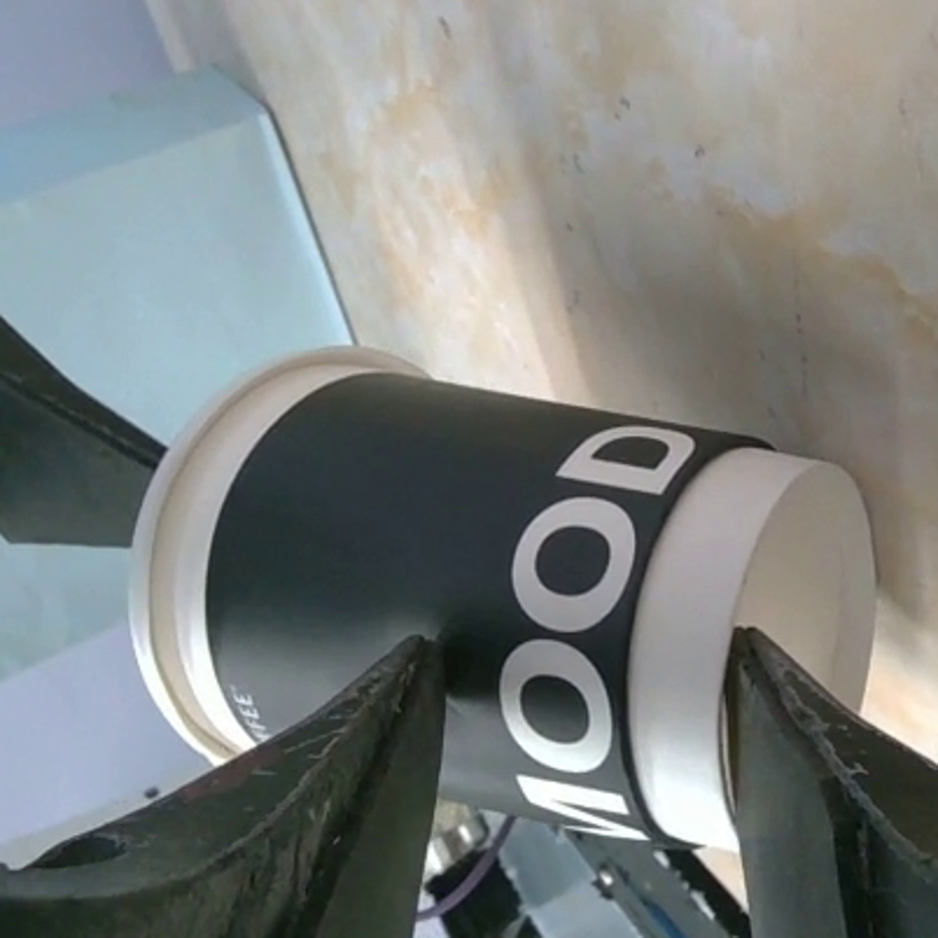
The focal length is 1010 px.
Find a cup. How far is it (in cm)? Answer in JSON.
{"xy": [381, 502], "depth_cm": 15.6}
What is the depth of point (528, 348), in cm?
28.5
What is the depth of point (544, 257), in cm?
24.3
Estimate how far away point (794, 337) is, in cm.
16.6
